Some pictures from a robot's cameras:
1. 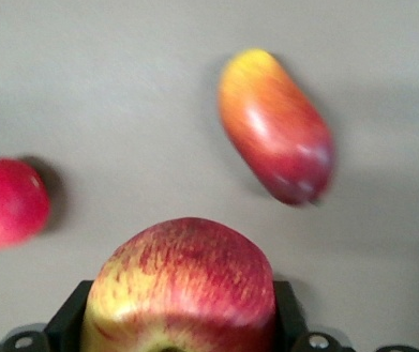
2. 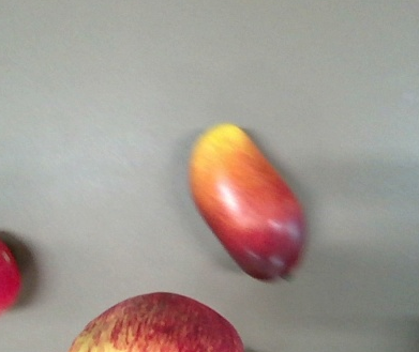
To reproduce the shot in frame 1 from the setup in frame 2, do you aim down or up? down
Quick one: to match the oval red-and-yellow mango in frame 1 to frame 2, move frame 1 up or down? down
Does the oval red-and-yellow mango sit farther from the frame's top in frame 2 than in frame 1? yes
